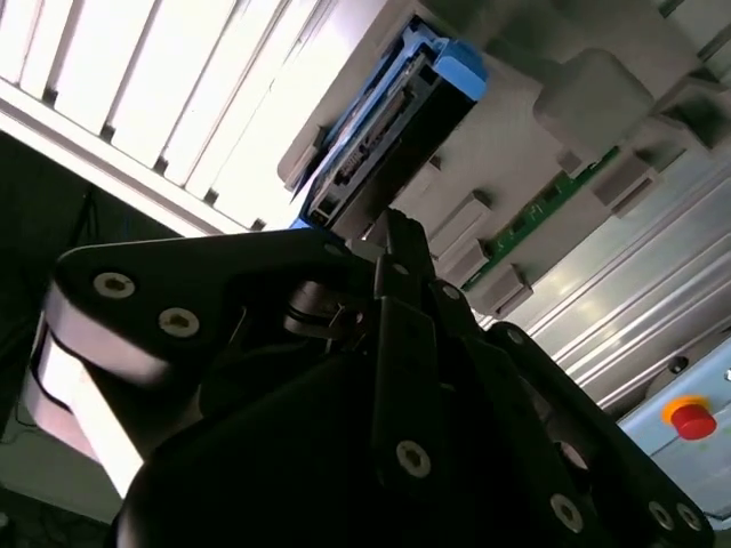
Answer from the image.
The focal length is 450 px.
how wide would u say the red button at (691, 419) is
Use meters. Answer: 0.027 m
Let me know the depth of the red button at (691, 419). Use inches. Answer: 13.9 in
